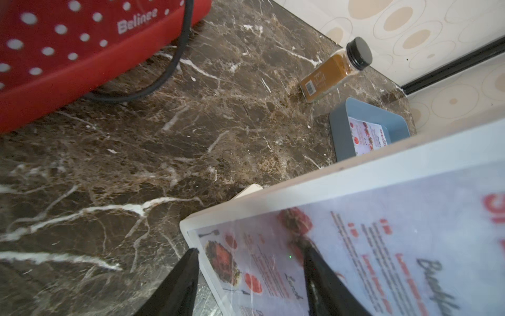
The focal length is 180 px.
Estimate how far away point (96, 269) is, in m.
0.143
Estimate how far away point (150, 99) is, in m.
0.194
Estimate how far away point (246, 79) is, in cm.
27.1
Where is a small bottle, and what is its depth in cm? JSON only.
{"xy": [351, 58], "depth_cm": 25.3}
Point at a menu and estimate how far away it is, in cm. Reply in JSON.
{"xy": [409, 241], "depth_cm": 6.5}
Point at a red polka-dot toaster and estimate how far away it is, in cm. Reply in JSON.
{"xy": [71, 44], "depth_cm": 12.3}
